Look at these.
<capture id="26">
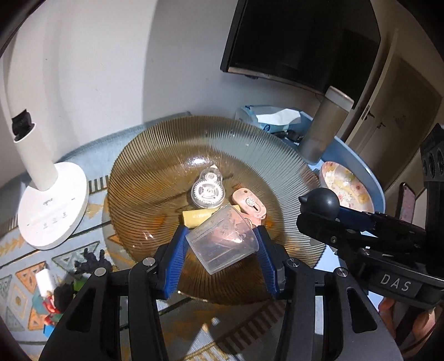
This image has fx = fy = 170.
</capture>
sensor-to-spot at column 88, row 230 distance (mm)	170
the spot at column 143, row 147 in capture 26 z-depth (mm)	211
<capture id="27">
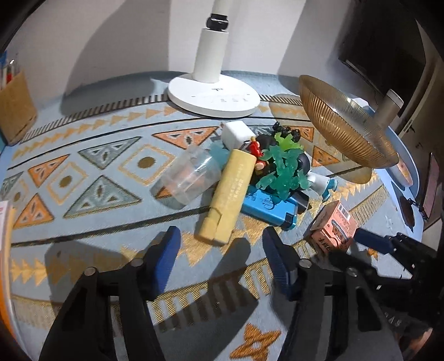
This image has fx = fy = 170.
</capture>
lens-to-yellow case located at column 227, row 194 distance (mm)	133
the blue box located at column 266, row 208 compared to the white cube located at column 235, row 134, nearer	blue box
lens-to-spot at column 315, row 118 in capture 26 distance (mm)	337
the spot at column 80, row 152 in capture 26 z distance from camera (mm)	237
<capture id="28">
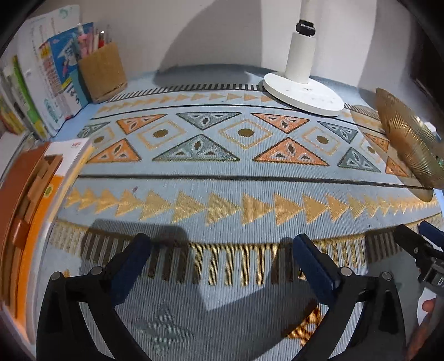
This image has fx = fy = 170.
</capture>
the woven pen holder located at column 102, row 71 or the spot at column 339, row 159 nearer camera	spot at column 339, row 159
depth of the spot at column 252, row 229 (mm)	121
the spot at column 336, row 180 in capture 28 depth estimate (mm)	146
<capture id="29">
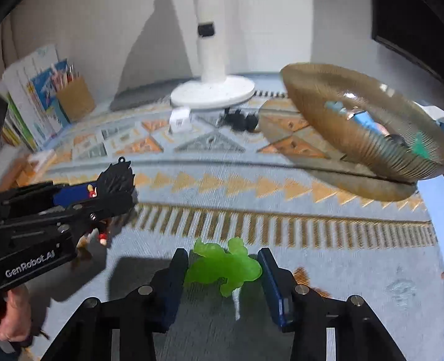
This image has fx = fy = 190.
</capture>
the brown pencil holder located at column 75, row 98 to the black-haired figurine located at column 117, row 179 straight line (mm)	458
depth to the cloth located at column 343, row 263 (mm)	111
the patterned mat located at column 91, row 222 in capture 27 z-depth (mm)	116
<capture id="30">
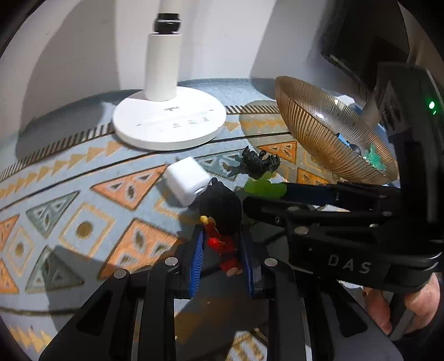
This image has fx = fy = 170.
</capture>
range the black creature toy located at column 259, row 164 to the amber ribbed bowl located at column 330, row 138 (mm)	85
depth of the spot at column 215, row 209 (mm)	119
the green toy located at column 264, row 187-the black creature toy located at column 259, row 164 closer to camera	green toy
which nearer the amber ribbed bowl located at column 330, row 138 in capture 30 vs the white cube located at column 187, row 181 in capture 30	white cube
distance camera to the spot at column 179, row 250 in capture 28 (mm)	112
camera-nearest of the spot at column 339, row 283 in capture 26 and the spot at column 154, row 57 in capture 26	spot at column 339, row 283 in capture 26
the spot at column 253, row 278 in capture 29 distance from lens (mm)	98
